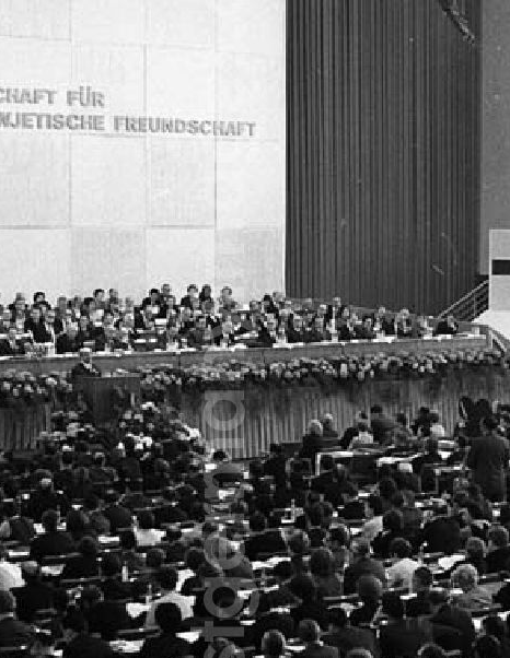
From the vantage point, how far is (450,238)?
1470 inches

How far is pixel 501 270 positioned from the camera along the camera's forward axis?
3505 cm

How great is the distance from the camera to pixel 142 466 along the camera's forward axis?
59.8ft

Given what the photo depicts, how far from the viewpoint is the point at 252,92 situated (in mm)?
31919

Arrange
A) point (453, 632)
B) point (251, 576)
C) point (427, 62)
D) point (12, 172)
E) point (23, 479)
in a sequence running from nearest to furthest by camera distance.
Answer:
point (453, 632) < point (251, 576) < point (23, 479) < point (12, 172) < point (427, 62)

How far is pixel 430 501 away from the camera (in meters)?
18.0

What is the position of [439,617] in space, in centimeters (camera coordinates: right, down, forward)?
(114, 178, 1214)

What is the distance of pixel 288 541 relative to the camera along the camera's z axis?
1526cm

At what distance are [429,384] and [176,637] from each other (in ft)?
46.3

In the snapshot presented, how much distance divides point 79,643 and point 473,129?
27.3 m

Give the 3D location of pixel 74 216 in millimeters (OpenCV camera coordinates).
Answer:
(-2747, -1711, 29960)

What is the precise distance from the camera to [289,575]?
1415 centimetres

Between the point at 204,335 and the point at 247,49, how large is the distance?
8062 millimetres

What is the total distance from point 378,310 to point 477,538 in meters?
13.7

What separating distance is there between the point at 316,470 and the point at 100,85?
11639mm

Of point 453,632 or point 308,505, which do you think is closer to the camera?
point 453,632

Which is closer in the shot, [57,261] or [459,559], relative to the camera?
[459,559]

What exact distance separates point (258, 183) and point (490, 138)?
6934 millimetres

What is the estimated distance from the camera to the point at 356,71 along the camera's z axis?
35.3 metres

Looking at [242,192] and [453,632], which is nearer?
[453,632]

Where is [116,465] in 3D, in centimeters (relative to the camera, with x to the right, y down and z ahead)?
(-132, 130, 1869)

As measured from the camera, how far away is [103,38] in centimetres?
3007

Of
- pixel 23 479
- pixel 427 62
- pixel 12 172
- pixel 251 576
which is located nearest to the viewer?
pixel 251 576
